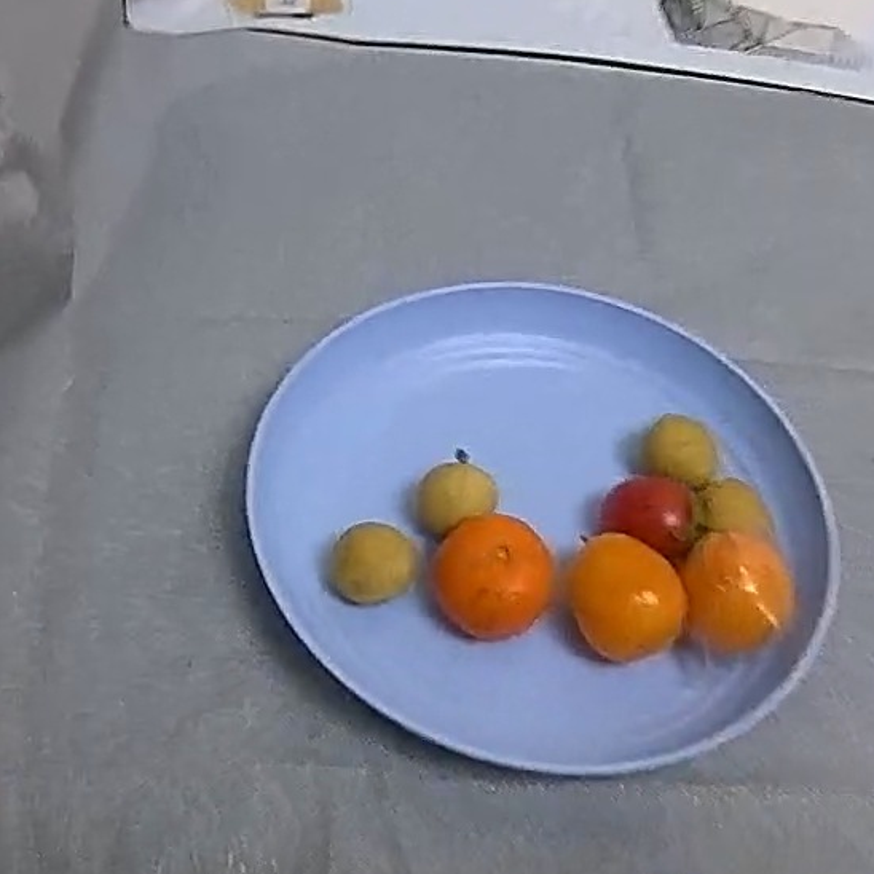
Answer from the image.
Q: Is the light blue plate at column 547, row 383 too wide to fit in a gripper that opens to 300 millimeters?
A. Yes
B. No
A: B
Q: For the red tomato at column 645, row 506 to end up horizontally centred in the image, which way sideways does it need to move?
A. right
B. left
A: B
